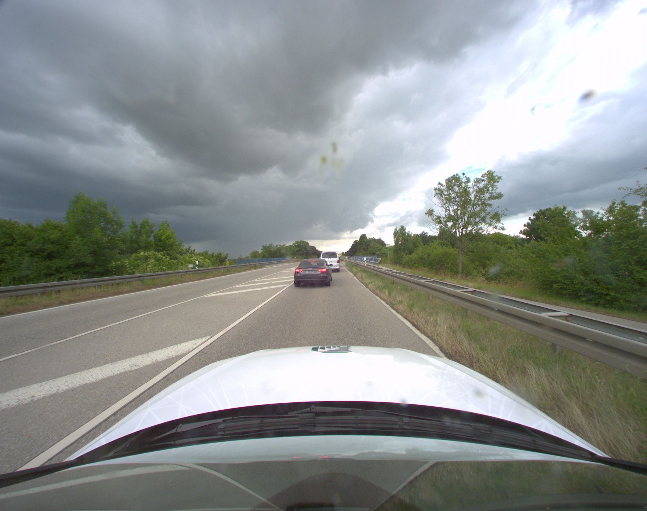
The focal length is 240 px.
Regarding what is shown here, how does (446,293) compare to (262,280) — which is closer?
(446,293)

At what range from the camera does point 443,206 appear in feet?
49.3

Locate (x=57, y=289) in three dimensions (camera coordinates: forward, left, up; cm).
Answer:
(862, 964, -123)

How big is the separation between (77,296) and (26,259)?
4896 mm

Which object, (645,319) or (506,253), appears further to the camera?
(506,253)

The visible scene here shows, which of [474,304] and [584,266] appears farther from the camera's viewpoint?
[584,266]

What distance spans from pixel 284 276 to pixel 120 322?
12494 mm

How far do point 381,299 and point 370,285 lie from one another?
2697 mm

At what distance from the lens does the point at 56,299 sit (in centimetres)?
844

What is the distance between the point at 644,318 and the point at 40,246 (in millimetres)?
22836

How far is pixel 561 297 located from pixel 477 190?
24.5 ft

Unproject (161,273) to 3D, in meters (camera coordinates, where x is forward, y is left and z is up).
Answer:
(16.64, 11.46, -1.29)

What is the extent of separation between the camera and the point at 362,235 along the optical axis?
230 feet

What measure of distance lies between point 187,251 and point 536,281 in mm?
27547

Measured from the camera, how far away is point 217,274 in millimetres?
20001

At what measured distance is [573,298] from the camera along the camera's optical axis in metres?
7.50

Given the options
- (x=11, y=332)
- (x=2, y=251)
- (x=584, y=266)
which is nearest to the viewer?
(x=11, y=332)

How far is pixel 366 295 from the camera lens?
8.95m

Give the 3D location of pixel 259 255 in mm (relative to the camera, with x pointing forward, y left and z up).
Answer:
(59288, 16744, -325)

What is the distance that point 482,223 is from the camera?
1498 centimetres

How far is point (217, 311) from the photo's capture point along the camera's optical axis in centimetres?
678

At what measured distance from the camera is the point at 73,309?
24.9 feet

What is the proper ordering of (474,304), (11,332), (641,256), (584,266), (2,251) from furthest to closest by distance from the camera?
(2,251) → (584,266) → (641,256) → (11,332) → (474,304)
